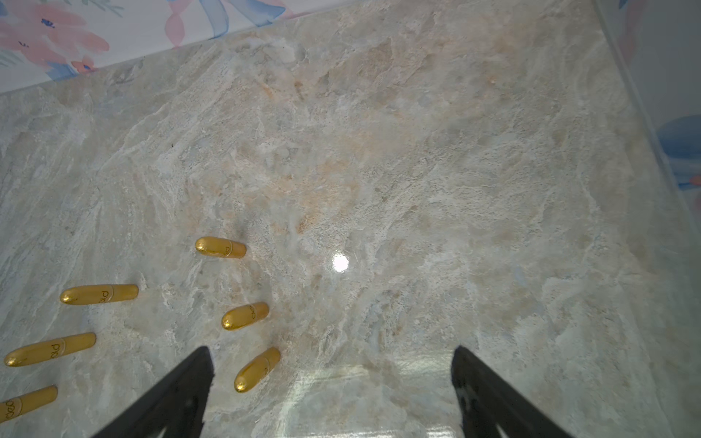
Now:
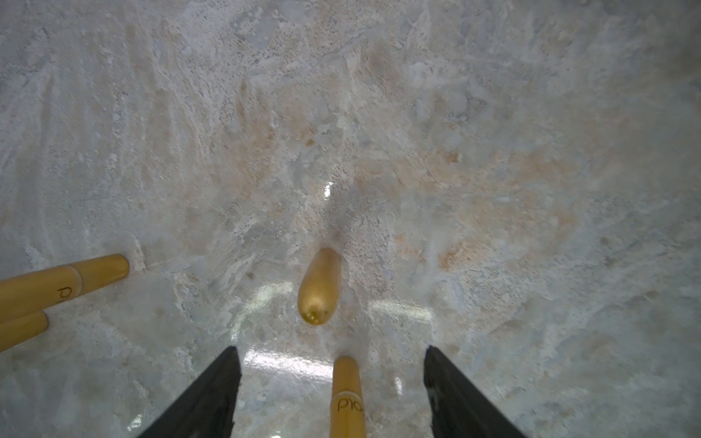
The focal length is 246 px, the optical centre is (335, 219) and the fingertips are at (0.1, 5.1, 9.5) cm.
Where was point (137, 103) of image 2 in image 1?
[139, 205]
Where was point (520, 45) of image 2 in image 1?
[305, 120]
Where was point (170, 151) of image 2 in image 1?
[155, 221]
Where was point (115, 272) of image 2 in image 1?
[131, 292]
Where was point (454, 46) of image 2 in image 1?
[276, 131]
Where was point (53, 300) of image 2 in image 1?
[98, 298]
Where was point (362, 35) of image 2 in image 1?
[235, 141]
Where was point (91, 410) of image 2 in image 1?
[119, 391]
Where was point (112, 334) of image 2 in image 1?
[130, 334]
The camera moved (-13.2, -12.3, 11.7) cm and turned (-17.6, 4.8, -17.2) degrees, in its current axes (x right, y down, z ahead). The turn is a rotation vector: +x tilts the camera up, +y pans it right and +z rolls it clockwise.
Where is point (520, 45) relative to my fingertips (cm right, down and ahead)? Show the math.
Same point in image 1: (305, 120)
Lens distortion: small
With the camera's turn undone = (305, 120) rotated by (17.6, -4.8, 17.2) degrees = (326, 6)
Parallax in x = 326 - 520 = -194 px
Pixels from centre = 326 - 335 = -9 px
Depth = (focal length × move right - pixels from centre × move ahead) / parallax = (246 × (-13.2) - (-9) × 11.7) / (-194) = (-3247.2 - (-105.3)) / (-194) = -3141.9 / (-194) = 16.2 cm
Right of the camera ≈ 12.3 cm
Down from the camera ≈ -10.7 cm
From the fingertips = (right, down, depth) - fingertips = (12.3, -10.7, 16.2) - (0.1, 5.1, 9.5) = (12.2, -15.8, 6.7) cm
Between the fingers? no
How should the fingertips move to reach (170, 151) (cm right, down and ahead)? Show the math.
Same point in image 1: (155, 221)
Lens distortion: small
With the camera's turn undone = (155, 221) rotated by (17.6, -4.8, 17.2) degrees = (125, 74)
Parallax in y = 74 - 151 = -77 px
Pixels from centre = 74 - 219 = -145 px
Depth = (focal length × move down - pixels from centre × move ahead) / parallax = (246 × (-12.3) - (-145) × 11.7) / (-77) = (-3025.8 - (-1696.5)) / (-77) = -1329.3 / (-77) = 17.3 cm
Right of the camera ≈ -11.6 cm
Down from the camera ≈ -4.5 cm
From the fingertips = (right, down, depth) - fingertips = (-11.6, -4.5, 17.3) - (0.1, 5.1, 9.5) = (-11.7, -9.6, 7.8) cm
Between the fingers? no
